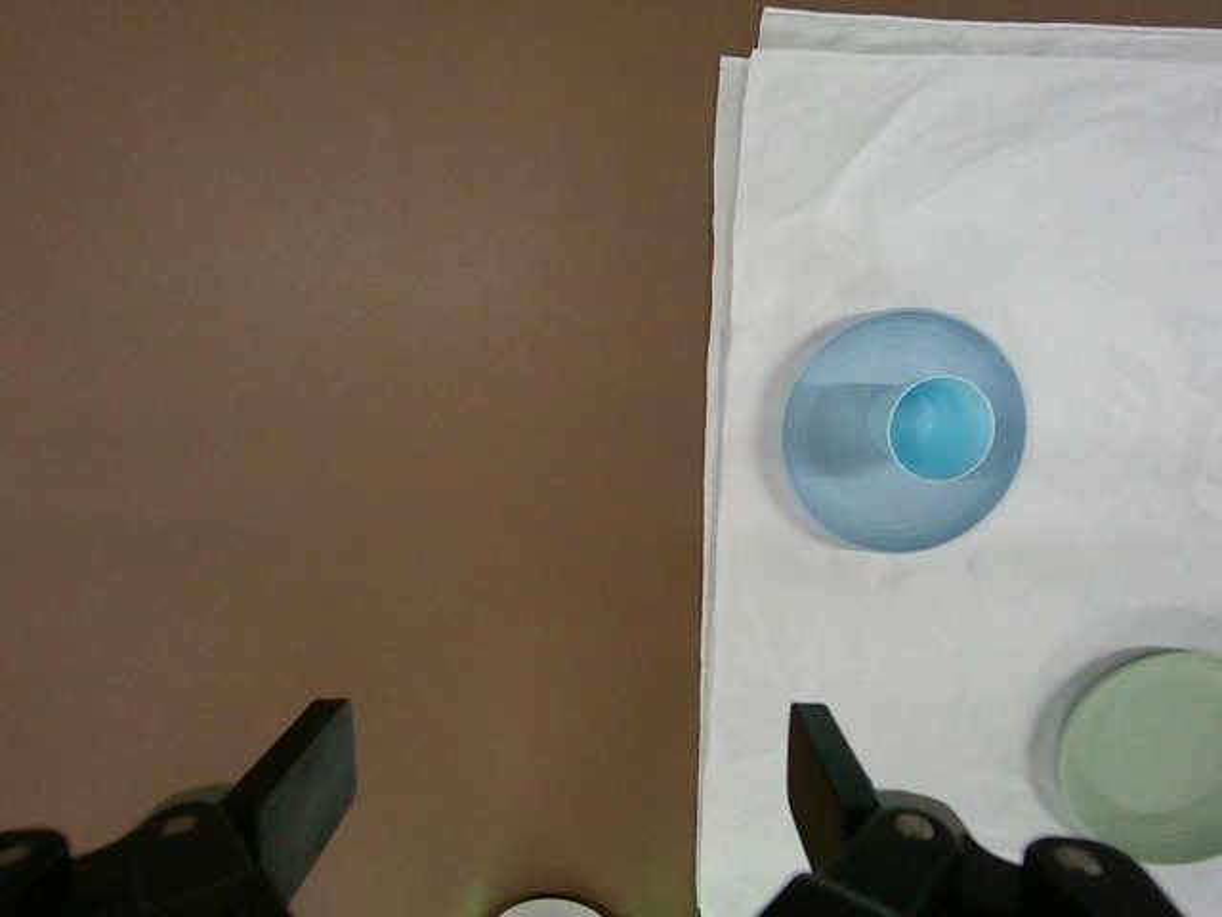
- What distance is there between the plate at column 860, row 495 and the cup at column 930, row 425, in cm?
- Close to 8.0cm.
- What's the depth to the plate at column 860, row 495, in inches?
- Maybe 24.2in.
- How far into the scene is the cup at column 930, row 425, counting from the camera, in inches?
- It's about 22.9in away.
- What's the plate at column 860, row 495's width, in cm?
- Close to 19.3cm.
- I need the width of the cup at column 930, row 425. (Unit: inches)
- roughly 3.8in
